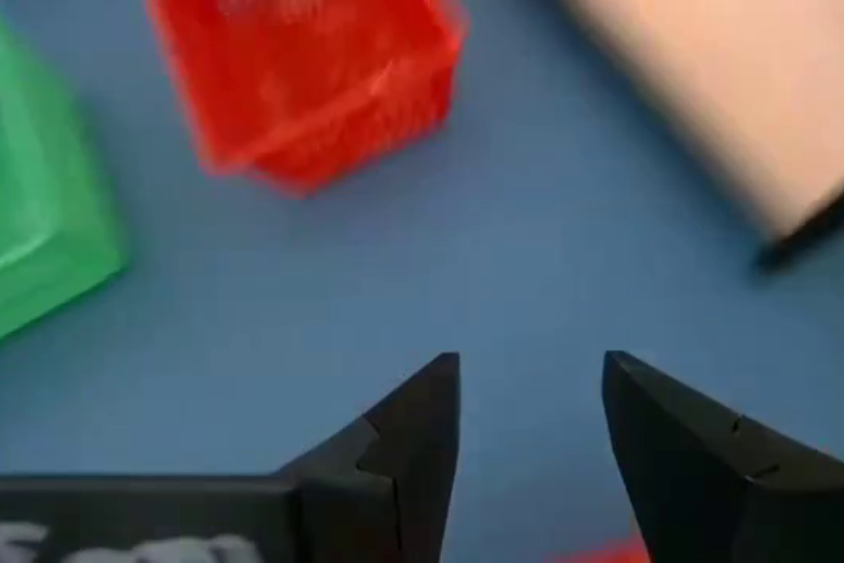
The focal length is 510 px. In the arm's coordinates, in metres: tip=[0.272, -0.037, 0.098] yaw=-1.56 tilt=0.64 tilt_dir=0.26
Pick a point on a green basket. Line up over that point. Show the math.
Green basket: at (50, 251)
Going straight down, the gripper lands at: (553, 398)
Gap right in the picture: about -0.209 m
Gap up in the picture: about 0.058 m
Picture right, in the arm's axes = (cos(yaw), sin(yaw)) = (cos(-1.56), sin(-1.56)) = (0.011, -1.000)
Picture up, in the arm's axes = (-sin(yaw), cos(yaw)) = (1.000, 0.011)
Move = gap right * picture right + gap up * picture up = -0.209 * (0.011, -1.000) + 0.058 * (1.000, 0.011) = (0.056, 0.210) m
Target = tip + move = (0.272, -0.037) + (0.056, 0.210) = (0.328, 0.173) m
Distance to move = sqrt(0.056^2 + 0.210^2) = 0.217 m
Lined up before moving (within 0.02 m)? 0.217 >= 0.02, so no
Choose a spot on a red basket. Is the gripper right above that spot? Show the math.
Red basket: at (314, 77)
Going straight down, the gripper lands at: (553, 398)
Gap right in the picture: about -0.121 m
Gap up in the picture: about 0.167 m
Picture right, in the arm's axes = (cos(yaw), sin(yaw)) = (cos(-1.56), sin(-1.56)) = (0.011, -1.000)
Picture up, in the arm's axes = (-sin(yaw), cos(yaw)) = (1.000, 0.011)
Move = gap right * picture right + gap up * picture up = -0.121 * (0.011, -1.000) + 0.167 * (1.000, 0.011) = (0.166, 0.123) m
Target = tip + move = (0.272, -0.037) + (0.166, 0.123) = (0.438, 0.086) m
Distance to move = sqrt(0.166^2 + 0.123^2) = 0.207 m
Lined up (within 0.02 m)? 0.207 >= 0.02, so no
